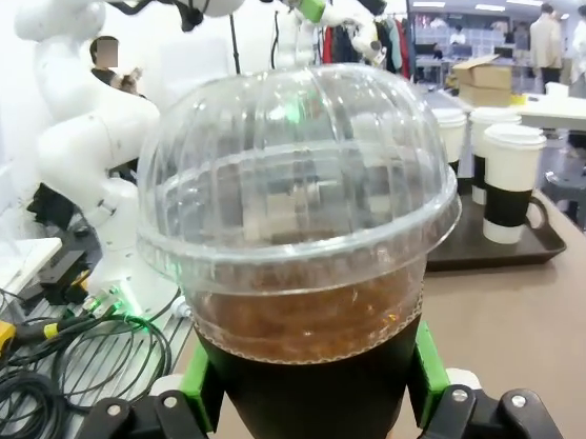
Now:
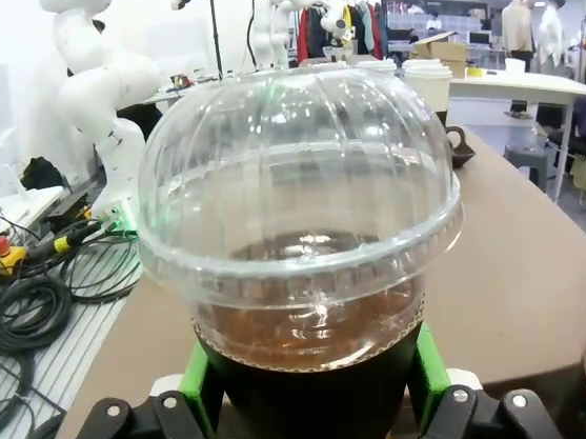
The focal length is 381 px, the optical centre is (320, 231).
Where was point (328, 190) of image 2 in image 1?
moved
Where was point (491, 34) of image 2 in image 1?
[515, 48]
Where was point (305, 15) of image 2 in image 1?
[330, 31]
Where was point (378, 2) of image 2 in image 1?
[405, 18]
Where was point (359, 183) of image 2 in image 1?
moved
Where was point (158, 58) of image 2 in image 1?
[173, 78]
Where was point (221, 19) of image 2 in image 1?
[241, 37]
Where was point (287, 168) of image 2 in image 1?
moved
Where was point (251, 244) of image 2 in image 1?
moved
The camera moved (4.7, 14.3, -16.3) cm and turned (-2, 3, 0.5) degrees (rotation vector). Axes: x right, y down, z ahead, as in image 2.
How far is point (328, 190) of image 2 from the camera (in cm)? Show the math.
Same point in image 1: it moved, so can't triangulate
Estimated depth ~ 8.1 cm
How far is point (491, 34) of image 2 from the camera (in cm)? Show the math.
Same point in image 1: (515, 48)
Lens distortion: too large to triangulate
Estimated depth ~ 480.1 cm
